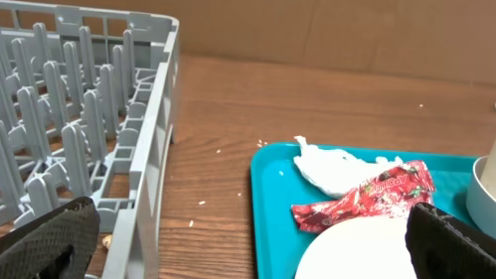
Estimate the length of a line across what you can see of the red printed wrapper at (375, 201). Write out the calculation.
Actual size ≈ 13.4 cm
Edges: (300, 230), (431, 180)
Size in pixels = sqrt((431 - 300)^2 + (230 - 180)^2) = 140 px
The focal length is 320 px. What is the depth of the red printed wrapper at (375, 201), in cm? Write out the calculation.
Depth = focal length * actual size / size in pixels = 320 * 13.4 / 140 = 30.6 cm
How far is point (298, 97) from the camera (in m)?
0.519
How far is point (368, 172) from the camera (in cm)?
33.3
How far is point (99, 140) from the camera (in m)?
0.299
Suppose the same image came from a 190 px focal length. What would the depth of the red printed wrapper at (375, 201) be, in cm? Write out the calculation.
Depth = focal length * actual size / size in pixels = 190 * 13.4 / 140 = 18.2 cm
